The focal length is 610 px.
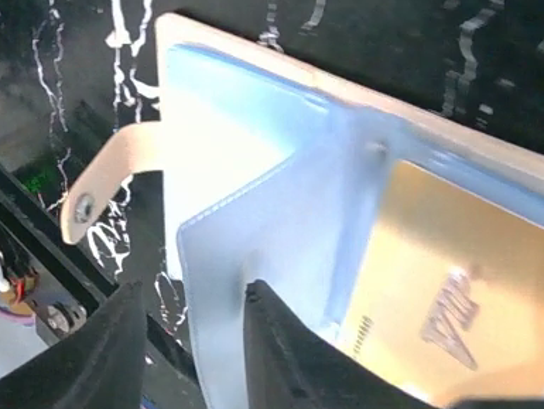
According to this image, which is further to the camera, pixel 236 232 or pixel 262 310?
pixel 236 232

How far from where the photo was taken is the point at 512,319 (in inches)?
6.18

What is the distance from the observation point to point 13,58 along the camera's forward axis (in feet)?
0.86

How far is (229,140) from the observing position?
0.19 metres

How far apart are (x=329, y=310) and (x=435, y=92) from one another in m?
0.08

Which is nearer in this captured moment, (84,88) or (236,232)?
(236,232)

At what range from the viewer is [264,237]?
153mm

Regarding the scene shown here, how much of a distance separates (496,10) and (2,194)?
0.31 m

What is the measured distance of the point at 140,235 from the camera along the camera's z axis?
0.880 ft

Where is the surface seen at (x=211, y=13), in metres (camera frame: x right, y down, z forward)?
(-0.018, -0.055, 0.177)

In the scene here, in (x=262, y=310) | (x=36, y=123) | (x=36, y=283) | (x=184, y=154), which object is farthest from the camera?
(x=36, y=283)

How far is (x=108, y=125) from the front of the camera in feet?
0.79

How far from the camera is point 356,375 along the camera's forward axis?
8.8 centimetres

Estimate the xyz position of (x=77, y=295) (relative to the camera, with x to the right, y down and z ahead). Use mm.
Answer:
(-115, 53, 350)

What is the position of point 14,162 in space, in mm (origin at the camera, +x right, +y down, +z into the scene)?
(-138, -23, 315)

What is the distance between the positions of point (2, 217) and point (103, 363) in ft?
1.04

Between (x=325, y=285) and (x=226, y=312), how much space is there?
0.04 meters

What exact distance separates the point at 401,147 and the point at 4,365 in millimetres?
527

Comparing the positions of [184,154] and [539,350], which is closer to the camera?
[539,350]

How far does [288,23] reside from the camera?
0.16 metres

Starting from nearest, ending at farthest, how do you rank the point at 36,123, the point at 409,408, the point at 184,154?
the point at 409,408, the point at 184,154, the point at 36,123

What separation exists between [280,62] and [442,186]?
0.178 ft

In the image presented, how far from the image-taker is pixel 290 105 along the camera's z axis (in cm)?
16.7
